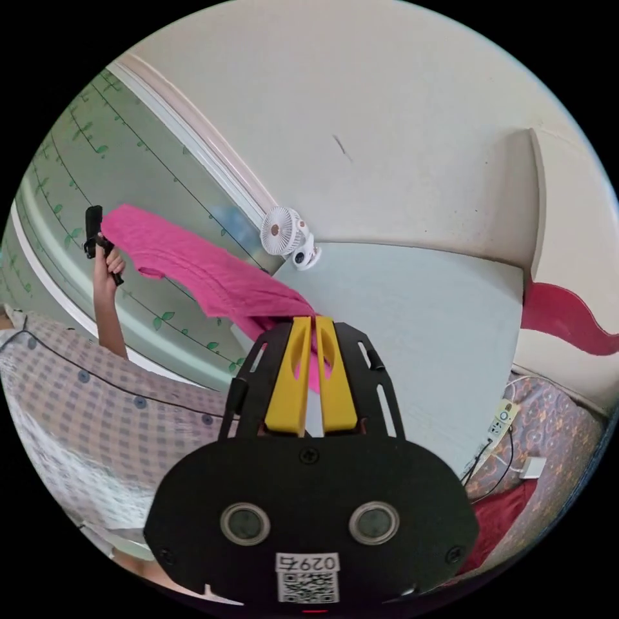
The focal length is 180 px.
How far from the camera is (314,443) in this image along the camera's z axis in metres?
0.047

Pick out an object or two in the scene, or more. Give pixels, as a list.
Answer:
- pale table [412, 322]
- pink short sleeve [200, 270]
